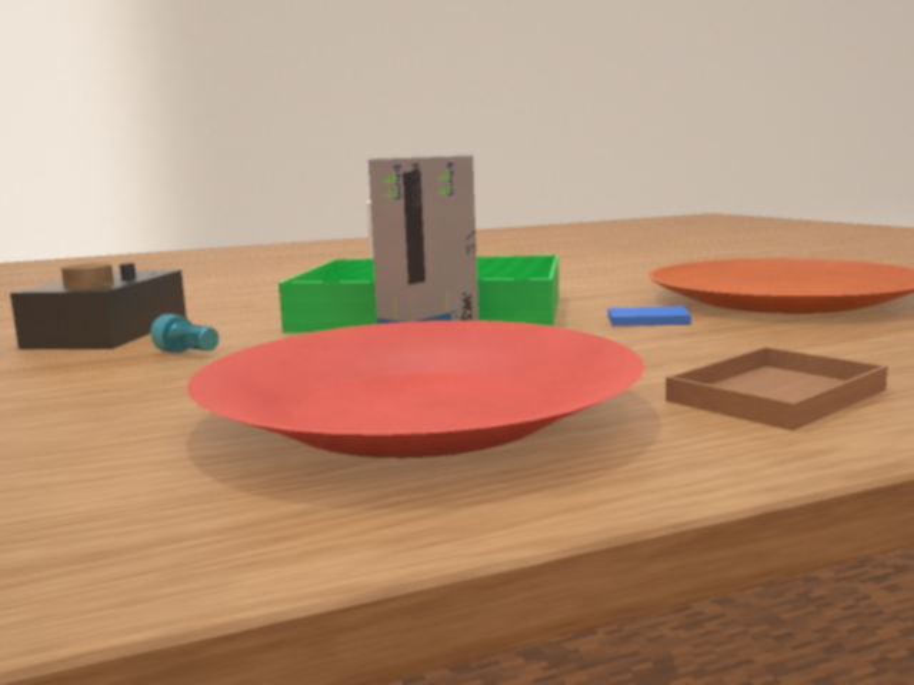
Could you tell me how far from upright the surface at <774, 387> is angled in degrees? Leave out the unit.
90
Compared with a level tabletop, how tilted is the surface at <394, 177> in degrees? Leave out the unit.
90
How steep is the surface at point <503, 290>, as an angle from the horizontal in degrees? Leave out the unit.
90
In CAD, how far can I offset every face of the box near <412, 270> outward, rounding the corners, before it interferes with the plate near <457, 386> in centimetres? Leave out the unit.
1.2
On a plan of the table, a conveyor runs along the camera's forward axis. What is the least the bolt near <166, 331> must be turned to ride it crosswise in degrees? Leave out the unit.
36
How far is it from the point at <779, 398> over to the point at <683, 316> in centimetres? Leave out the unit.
18.8
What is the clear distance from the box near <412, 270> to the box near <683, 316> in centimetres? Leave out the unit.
9.5
